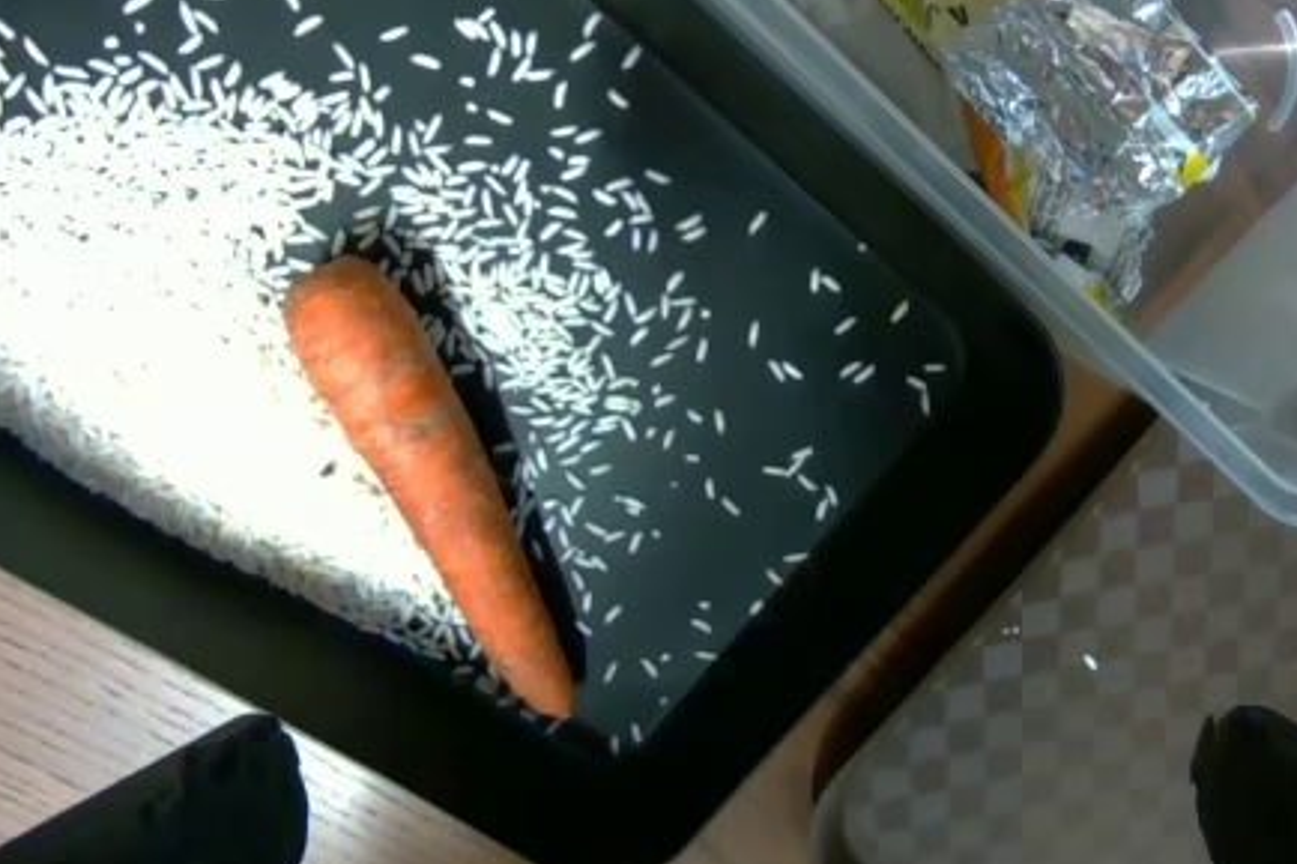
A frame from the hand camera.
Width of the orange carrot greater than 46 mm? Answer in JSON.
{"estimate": false}

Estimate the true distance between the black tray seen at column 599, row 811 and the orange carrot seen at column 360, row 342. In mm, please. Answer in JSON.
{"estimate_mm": 153}

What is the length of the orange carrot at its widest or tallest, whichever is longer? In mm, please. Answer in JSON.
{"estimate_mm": 133}

